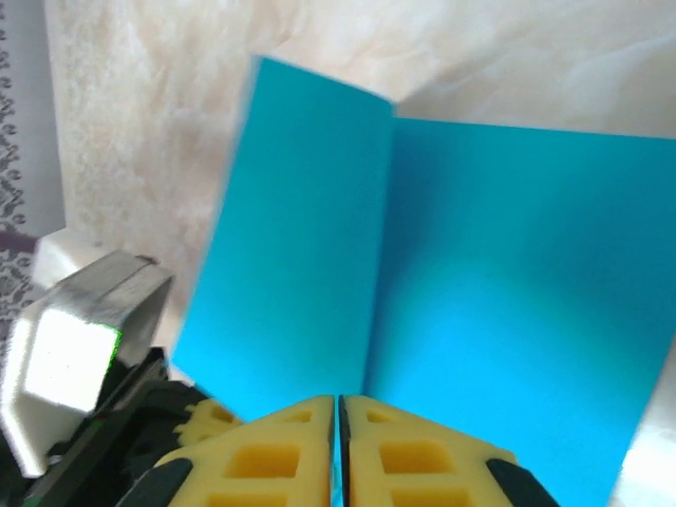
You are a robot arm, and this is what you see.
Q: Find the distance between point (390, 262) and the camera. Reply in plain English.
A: 13.6 cm from the camera.
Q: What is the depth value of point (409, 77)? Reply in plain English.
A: I'd say 13.7 cm.
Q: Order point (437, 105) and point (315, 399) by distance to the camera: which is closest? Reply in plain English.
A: That's point (315, 399).
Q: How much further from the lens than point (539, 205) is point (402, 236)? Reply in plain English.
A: 2.6 cm behind.
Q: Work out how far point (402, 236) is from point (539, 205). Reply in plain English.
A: Somewhere around 4.1 cm.
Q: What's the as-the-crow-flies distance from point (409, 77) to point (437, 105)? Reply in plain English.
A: Best guess: 1.5 cm.
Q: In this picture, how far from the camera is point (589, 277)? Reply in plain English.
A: Its depth is about 10.1 cm.
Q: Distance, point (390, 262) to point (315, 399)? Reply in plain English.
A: That's roughly 6.2 cm.
